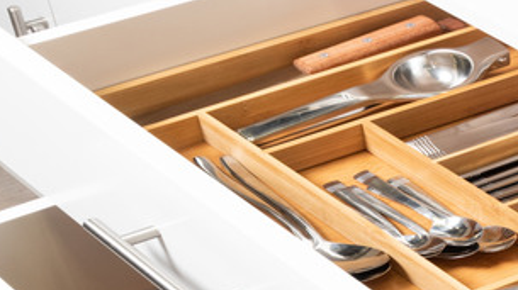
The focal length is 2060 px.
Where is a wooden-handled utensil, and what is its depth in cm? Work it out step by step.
Location: (376, 43)
Edges: (292, 65), (464, 22)
Apparent span = sqrt((464 - 292)^2 + (65 - 22)^2) = 177 px
True span ≈ 19.6 cm
Depth = focal length * true span / apparent span = 2060 * 19.6 / 177 = 228.1 cm
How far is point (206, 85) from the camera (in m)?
2.300
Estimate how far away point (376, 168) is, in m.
2.170
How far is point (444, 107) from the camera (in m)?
2.185
